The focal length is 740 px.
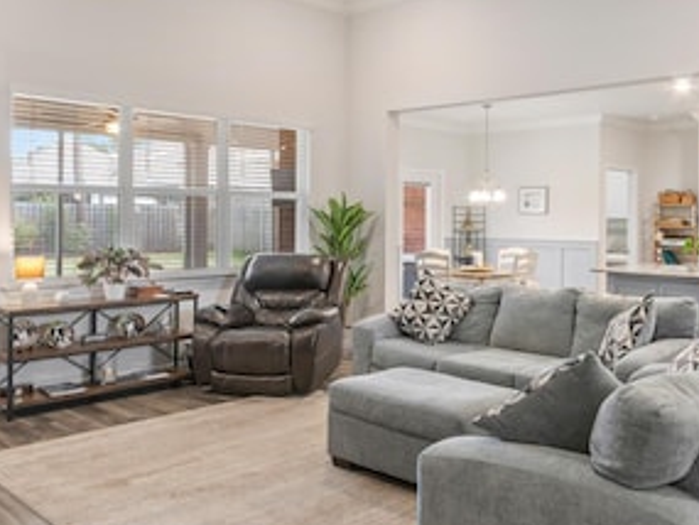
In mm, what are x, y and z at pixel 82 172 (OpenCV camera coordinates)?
(-1887, -673, 5906)

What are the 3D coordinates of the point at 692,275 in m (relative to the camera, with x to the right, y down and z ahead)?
(2.74, 0.12, 5.50)

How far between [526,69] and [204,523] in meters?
3.84

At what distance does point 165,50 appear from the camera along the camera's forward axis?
608 cm

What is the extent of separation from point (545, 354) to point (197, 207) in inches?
131

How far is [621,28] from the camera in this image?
481 centimetres

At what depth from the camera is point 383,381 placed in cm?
390

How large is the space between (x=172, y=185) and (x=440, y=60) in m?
2.41

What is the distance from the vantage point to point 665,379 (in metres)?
1.98

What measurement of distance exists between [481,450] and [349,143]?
524 centimetres

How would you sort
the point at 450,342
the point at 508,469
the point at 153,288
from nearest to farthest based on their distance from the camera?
the point at 508,469
the point at 450,342
the point at 153,288

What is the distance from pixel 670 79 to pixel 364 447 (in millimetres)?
3112

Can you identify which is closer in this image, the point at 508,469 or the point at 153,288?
the point at 508,469

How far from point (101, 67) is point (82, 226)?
1178 millimetres

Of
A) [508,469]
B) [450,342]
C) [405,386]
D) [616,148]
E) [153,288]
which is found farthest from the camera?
[616,148]

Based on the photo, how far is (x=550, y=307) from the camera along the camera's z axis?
4.61 m

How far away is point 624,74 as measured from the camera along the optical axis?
15.8ft

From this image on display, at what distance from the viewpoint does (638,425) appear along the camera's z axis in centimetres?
180

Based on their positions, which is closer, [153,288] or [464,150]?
[153,288]

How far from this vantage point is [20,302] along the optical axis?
5.42m

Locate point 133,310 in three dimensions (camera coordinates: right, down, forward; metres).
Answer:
(-1.56, 0.34, 6.06)

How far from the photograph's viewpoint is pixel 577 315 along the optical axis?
449 centimetres

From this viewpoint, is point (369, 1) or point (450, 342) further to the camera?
point (369, 1)
